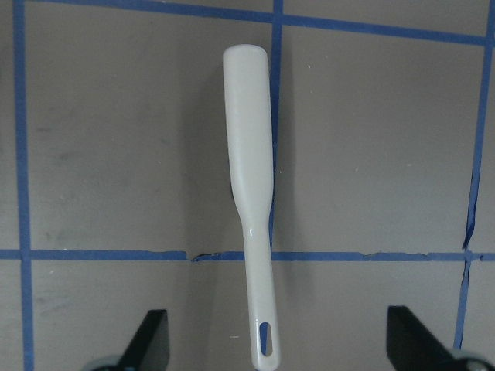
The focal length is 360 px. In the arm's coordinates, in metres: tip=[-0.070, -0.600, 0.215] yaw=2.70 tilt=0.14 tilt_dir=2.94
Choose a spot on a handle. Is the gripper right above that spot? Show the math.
Handle: pixel (246, 83)
Going straight down, the gripper lands at: (233, 230)
Error right in the image: about 0.009 m
Error up in the image: about 0.138 m
Image right, in the arm's axes = (cos(yaw), sin(yaw)) = (cos(2.70), sin(2.70)) = (-0.904, 0.427)
Image up, in the arm's axes = (-sin(yaw), cos(yaw)) = (-0.427, -0.904)
Move = error right * image right + error up * image up = 0.009 * (-0.904, 0.427) + 0.138 * (-0.427, -0.904) = (-0.067, -0.121) m
Goal = tip + move = (-0.070, -0.600) + (-0.067, -0.121) = (-0.137, -0.721) m
Distance to move = sqrt((-0.067)^2 + (-0.121)^2) = 0.138 m
Lined up (within 0.02 m)? 0.138 >= 0.02, so no
